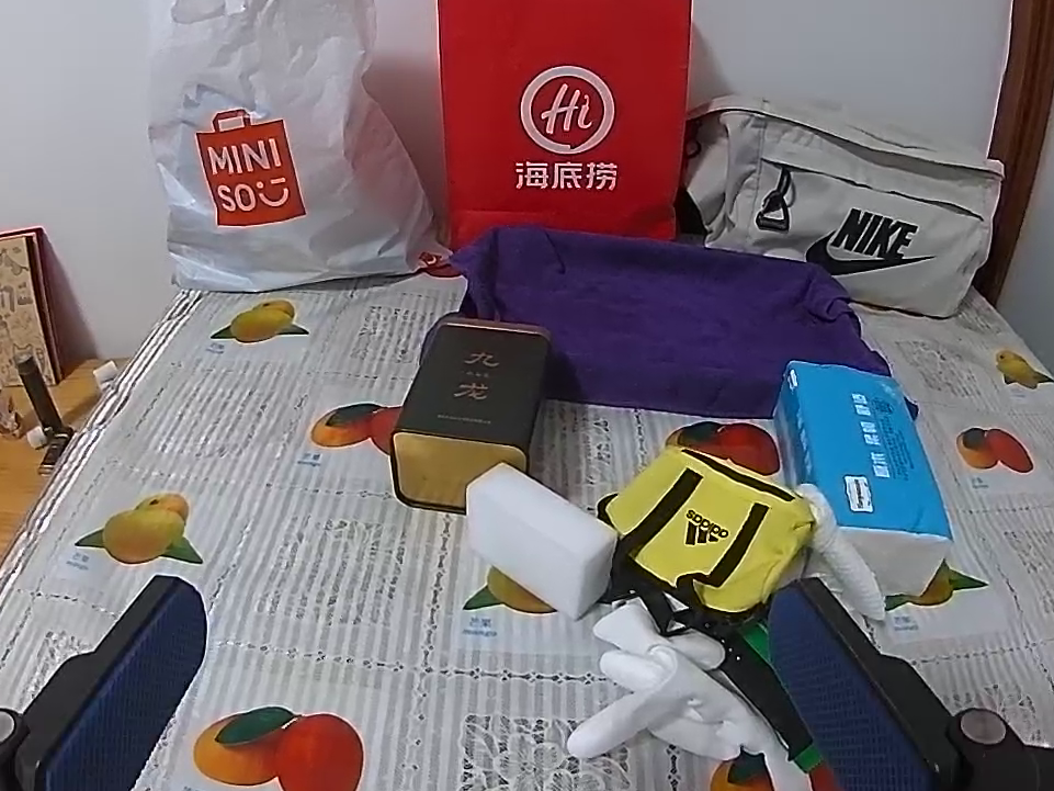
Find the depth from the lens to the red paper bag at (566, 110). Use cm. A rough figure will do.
58 centimetres or so.
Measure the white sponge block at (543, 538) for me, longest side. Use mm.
That's around 91 millimetres.
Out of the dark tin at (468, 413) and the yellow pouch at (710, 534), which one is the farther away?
The dark tin is farther.
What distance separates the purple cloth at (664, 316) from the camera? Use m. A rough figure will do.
Roughly 0.58 metres.
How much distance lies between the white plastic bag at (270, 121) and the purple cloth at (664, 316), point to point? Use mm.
Roughly 375 millimetres in a straight line.
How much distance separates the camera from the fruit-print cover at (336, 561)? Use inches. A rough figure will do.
15 inches or so.
